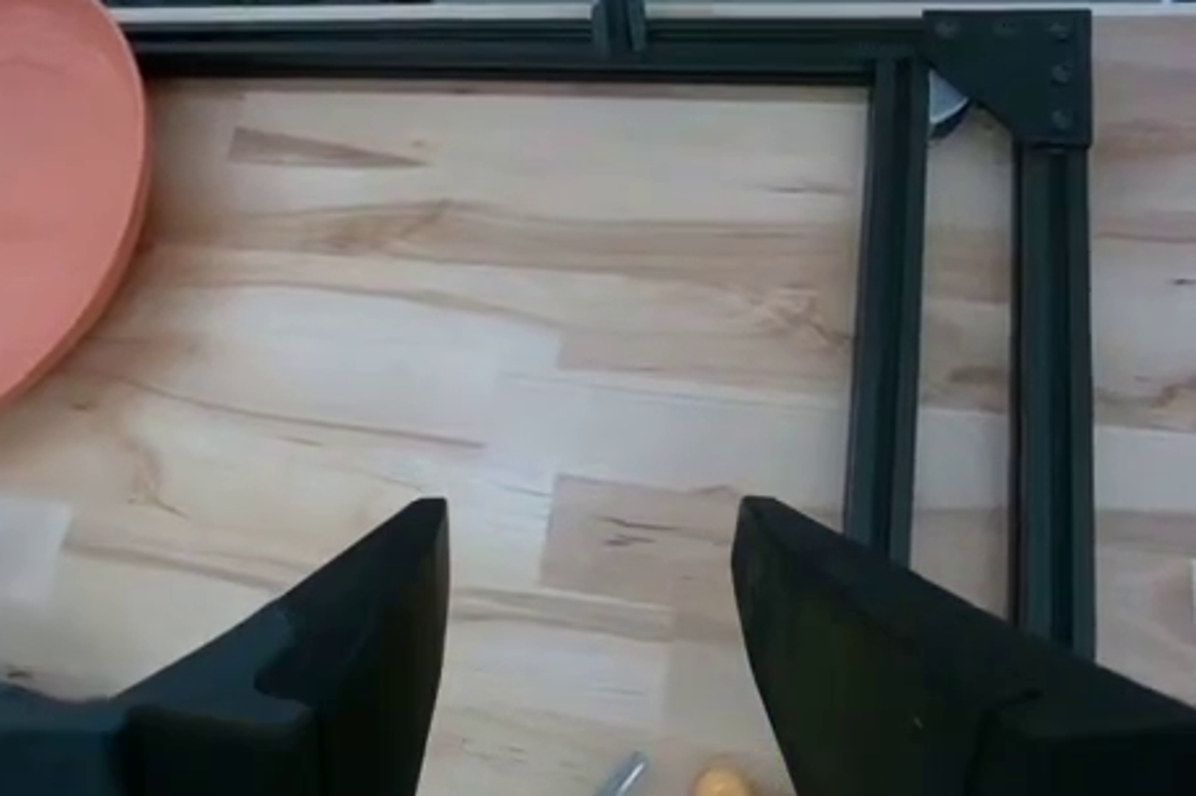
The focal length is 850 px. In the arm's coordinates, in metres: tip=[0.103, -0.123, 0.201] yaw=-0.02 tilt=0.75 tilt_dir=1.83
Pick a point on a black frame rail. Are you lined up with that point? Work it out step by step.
Black frame rail: at (889, 309)
Spot straight below the gripper: (697, 644)
Offset right in the image: about 0.080 m
Offset up in the image: about 0.120 m
Image right, in the arm's axes = (cos(yaw), sin(yaw)) = (cos(-0.02), sin(-0.02)) = (1.000, -0.020)
Image up, in the arm's axes = (-sin(yaw), cos(yaw)) = (0.020, 1.000)
Move = offset right * image right + offset up * image up = 0.080 * (1.000, -0.020) + 0.120 * (0.020, 1.000) = (0.082, 0.118) m
Goal = tip + move = (0.103, -0.123) + (0.082, 0.118) = (0.185, -0.005) m
Distance to move = sqrt(0.082^2 + 0.118^2) = 0.144 m
Lined up (within 0.02 m)? 0.144 >= 0.02, so no
